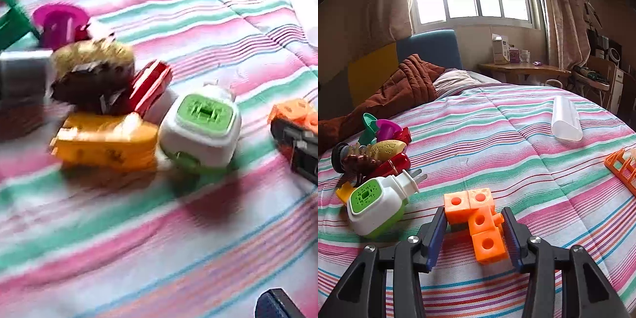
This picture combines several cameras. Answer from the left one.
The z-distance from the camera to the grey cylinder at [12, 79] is 244mm.
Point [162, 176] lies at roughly 242mm from the camera.
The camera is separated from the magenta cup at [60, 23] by 308mm.
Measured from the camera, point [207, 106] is 235mm away.
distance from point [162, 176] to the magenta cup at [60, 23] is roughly 185mm
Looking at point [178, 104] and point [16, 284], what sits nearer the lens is point [16, 284].
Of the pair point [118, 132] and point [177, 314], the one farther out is point [118, 132].
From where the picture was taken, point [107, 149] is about 231mm away.
